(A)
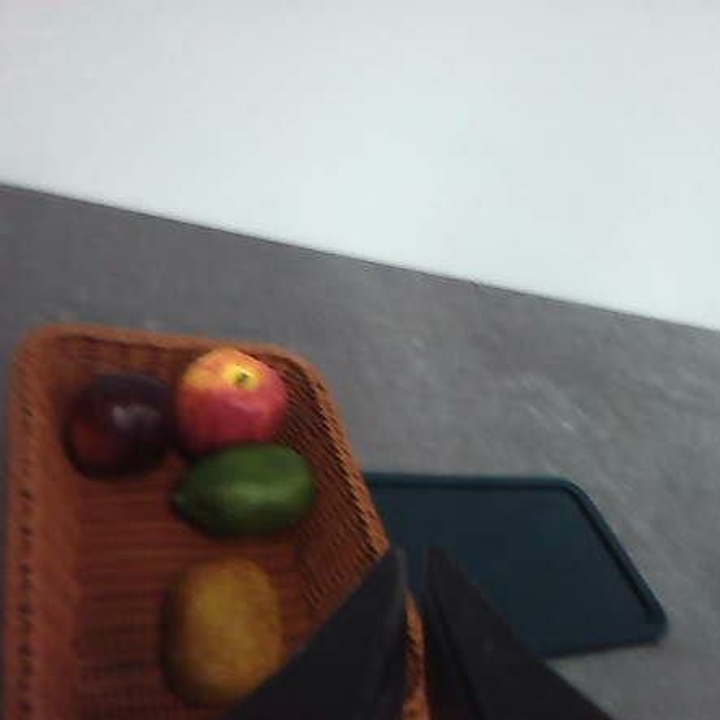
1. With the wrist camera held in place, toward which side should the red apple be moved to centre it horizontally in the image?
right
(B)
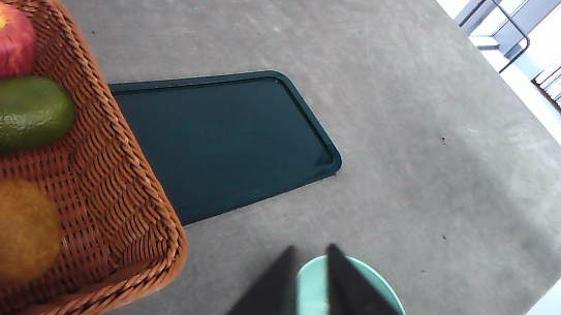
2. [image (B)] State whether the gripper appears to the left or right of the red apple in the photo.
right
